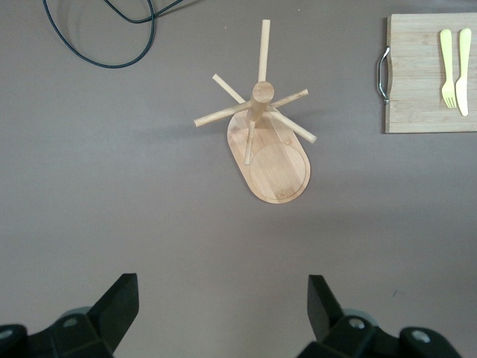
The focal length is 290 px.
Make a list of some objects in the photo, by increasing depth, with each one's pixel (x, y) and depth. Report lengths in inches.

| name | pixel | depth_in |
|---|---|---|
| yellow knife | [465, 34] | 22.9 |
| wooden cutting board | [416, 75] | 23.3 |
| yellow fork | [448, 92] | 23.3 |
| wooden mug rack | [264, 145] | 23.9 |

